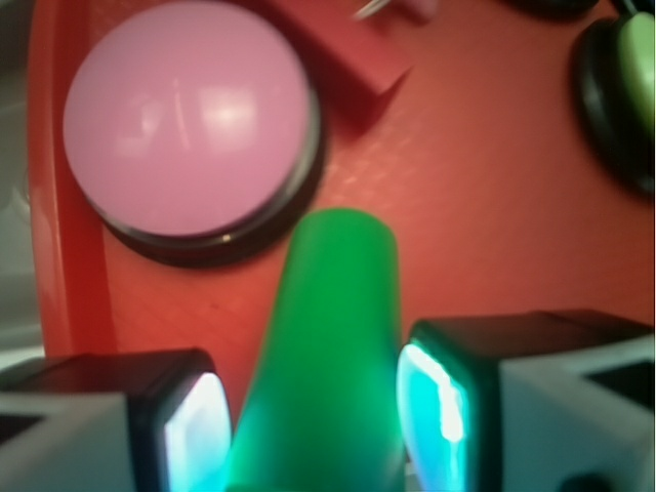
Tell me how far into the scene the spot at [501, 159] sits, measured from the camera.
Approximately 5.3 inches
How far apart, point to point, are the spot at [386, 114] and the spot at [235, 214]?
Approximately 3.1 inches
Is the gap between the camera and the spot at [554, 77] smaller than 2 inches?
No
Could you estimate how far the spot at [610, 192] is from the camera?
Approximately 5.3 inches
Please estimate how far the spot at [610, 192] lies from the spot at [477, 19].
Approximately 3.7 inches
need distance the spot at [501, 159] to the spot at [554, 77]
Approximately 1.9 inches
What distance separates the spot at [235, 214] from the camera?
Approximately 3.9 inches
